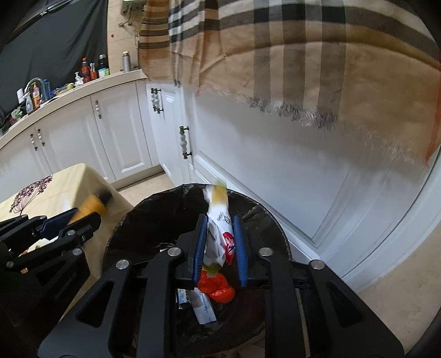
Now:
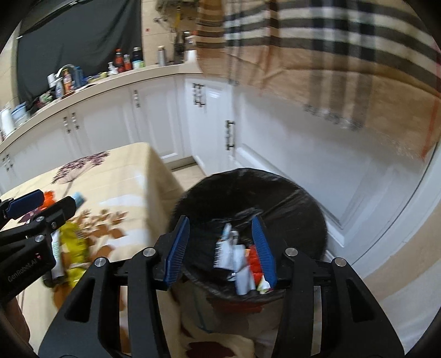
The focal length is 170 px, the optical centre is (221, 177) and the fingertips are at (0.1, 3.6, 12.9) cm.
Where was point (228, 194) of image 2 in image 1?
[174, 215]
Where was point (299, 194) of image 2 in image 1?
[257, 212]
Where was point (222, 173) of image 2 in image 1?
[163, 192]
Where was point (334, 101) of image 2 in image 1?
[289, 87]
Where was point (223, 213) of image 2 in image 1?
[175, 233]
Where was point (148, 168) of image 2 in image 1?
[76, 196]
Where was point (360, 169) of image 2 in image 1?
[335, 178]
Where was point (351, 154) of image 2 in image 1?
[322, 160]
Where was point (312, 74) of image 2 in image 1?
[257, 54]
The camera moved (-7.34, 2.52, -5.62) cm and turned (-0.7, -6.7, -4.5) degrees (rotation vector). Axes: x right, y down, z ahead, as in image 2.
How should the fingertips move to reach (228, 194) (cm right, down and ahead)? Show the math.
In image 1: (174, 215)
Lens distortion: small
Without the rotation = (174, 215) rotated by (0.7, 6.7, 4.5) degrees = (192, 209)
Disparity in x = 192 - 228 = -36 px
Pixels from centre = 192 - 221 = -29 px
Depth = (focal length * move right - pixels from centre * move ahead) / disparity = (170 * (-7.34) - (-29) * (-5.62)) / (-36) = (-1247.8 - 162.98) / (-36) = -1410.78 / (-36) = 39.2 cm
Right of the camera = (x - centre x) * depth / focal length = (228 - 221) * 39.2 / 170 = 1.6 cm
Down from the camera = (y - centre y) * depth / focal length = (194 - 177) * 39.2 / 170 = 3.9 cm
From the fingertips = (right, down, depth) - fingertips = (1.6, 3.9, 39.2) - (0.1, 3.6, 12.9) = (1.5, 0.3, 26.3) cm
Between the fingers? no
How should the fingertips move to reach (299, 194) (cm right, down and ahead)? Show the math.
In image 1: (257, 212)
Lens distortion: too large to triangulate
Depth by eye ~ 31.6 cm
Right of the camera ~ 15.7 cm
Down from the camera ~ 3.4 cm
From the fingertips = (right, down, depth) - fingertips = (15.7, 3.4, 31.6) - (0.1, 3.6, 12.9) = (15.6, -0.2, 18.7) cm
Between the fingers? no
